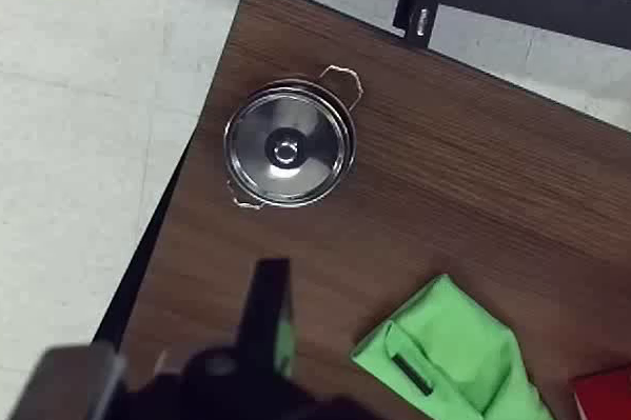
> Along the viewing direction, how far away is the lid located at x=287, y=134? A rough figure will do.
I'd say 58 centimeters.
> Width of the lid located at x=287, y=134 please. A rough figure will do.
Maybe 10 centimeters.
